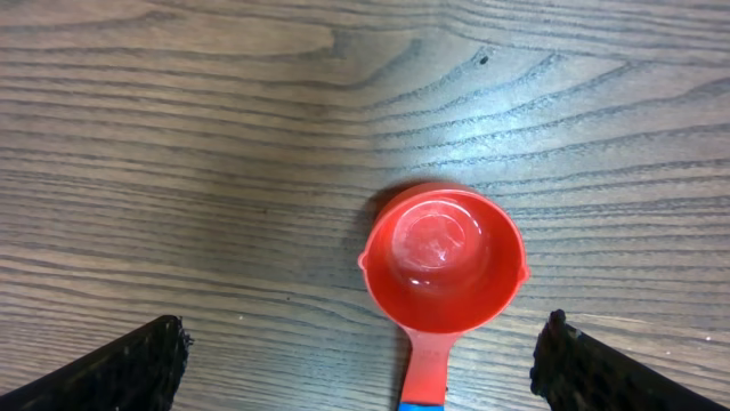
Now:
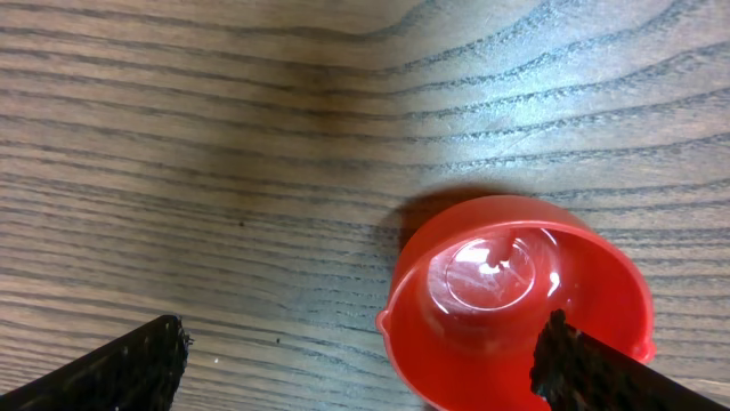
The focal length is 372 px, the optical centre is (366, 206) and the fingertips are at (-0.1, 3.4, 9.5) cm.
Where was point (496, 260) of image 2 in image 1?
[438, 229]
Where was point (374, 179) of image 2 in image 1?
[356, 178]
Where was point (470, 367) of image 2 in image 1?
[425, 306]
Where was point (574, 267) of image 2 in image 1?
[485, 230]
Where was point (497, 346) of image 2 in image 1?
[443, 291]
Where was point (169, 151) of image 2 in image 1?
[217, 161]
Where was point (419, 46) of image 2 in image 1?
[382, 92]
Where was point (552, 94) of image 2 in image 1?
[466, 121]
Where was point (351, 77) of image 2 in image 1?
[340, 111]
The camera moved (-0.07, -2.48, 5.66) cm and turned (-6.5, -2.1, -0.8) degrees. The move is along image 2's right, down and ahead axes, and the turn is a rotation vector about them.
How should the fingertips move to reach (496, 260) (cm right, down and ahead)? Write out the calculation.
Match in image 1: (438, 229)
Lens distortion: small
With the camera's turn undone = (438, 229) rotated by (6.5, 2.1, 0.8) degrees = (452, 188)
Parallax in y = 188 - 260 = -72 px
Pixels from centre = 188 - 206 = -18 px
Depth = (focal length * move down - pixels from centre * move ahead) / parallax = (372 * (-2.48) - (-18) * 5.66) / (-72) = (-922.56 - (-101.88)) / (-72) = -820.68 / (-72) = 11.4 cm
Right of the camera = (x - centre x) * depth / focal length = (496 - 366) * 11.4 / 372 = 4.0 cm
Down from the camera = (y - centre y) * depth / focal length = (260 - 206) * 11.4 / 372 = 1.7 cm
From the fingertips = (right, down, depth) - fingertips = (4.0, 1.7, 11.4) - (-0.1, 3.4, 9.5) = (4.1, -1.7, 1.9) cm
Would the fingertips close on that exact spot? no
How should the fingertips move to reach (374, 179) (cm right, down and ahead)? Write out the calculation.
Match in image 1: (356, 178)
Lens distortion: small
With the camera's turn undone = (356, 178) rotated by (6.5, 2.1, 0.8) degrees = (370, 135)
Parallax in y = 135 - 179 = -44 px
Pixels from centre = 135 - 206 = -71 px
Depth = (focal length * move down - pixels from centre * move ahead) / parallax = (372 * (-2.48) - (-71) * 5.66) / (-44) = (-922.56 - (-401.86)) / (-44) = -520.7 / (-44) = 11.8 cm
Right of the camera = (x - centre x) * depth / focal length = (374 - 366) * 11.8 / 372 = 0.3 cm
Down from the camera = (y - centre y) * depth / focal length = (179 - 206) * 11.8 / 372 = -0.9 cm
From the fingertips = (right, down, depth) - fingertips = (0.3, -0.9, 11.8) - (-0.1, 3.4, 9.5) = (0.4, -4.3, 2.3) cm
Would the fingertips close on that exact spot? no
